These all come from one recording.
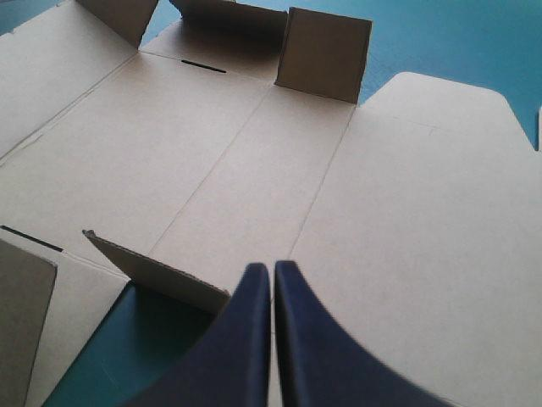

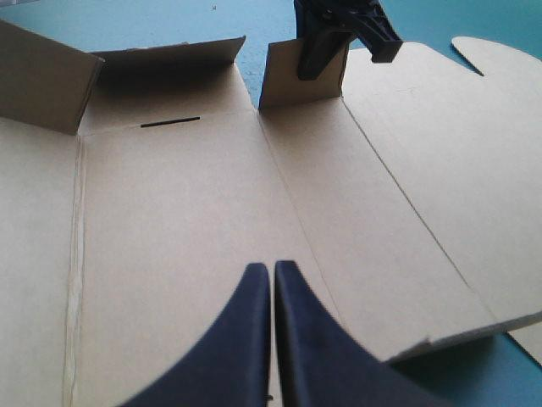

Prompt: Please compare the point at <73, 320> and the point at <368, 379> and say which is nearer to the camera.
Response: The point at <368, 379>

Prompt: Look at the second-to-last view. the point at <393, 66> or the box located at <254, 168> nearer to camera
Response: The box located at <254, 168>

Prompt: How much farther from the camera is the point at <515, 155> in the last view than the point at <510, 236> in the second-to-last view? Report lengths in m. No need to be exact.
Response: 0.06 m

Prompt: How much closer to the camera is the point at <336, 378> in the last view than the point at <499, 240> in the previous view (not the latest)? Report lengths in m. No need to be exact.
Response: 0.28 m

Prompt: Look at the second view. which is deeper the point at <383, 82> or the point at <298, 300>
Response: The point at <383, 82>

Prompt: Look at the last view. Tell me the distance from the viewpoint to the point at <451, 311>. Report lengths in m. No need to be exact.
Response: 0.29 m

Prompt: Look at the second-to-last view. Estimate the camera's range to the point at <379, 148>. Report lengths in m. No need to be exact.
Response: 0.41 m

